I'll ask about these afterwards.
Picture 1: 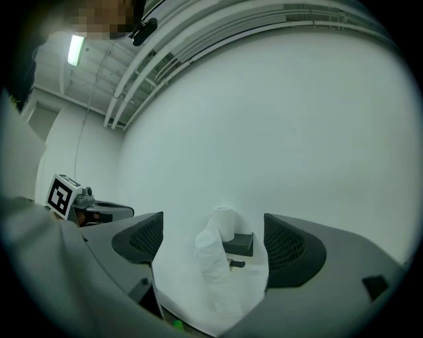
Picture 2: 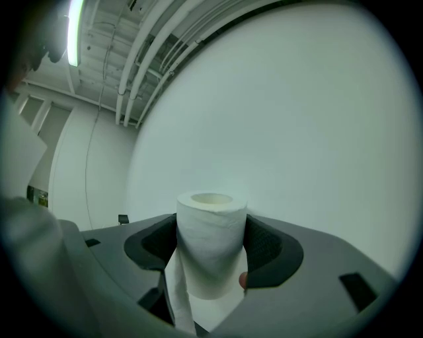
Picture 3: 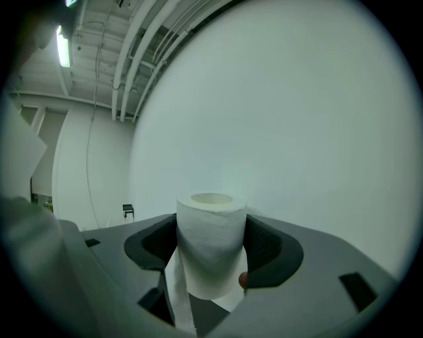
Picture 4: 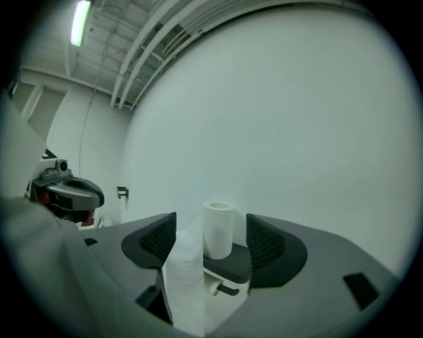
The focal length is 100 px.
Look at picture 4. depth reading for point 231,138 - 24.9 cm
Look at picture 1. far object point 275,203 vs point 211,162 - point 211,162
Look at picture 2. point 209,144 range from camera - 18.7 cm
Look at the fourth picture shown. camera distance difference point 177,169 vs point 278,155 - 17.9 cm
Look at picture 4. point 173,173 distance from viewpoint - 37.3 cm
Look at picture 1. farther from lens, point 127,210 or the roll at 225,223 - the roll at 225,223
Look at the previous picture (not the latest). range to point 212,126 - 17.0 cm
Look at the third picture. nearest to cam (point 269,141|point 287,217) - point 287,217
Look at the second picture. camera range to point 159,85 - 81.9 cm
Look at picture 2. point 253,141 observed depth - 12.8 cm
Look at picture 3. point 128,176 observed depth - 130.6 cm
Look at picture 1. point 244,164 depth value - 35.4 cm
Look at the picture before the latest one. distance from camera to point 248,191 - 11.4 cm
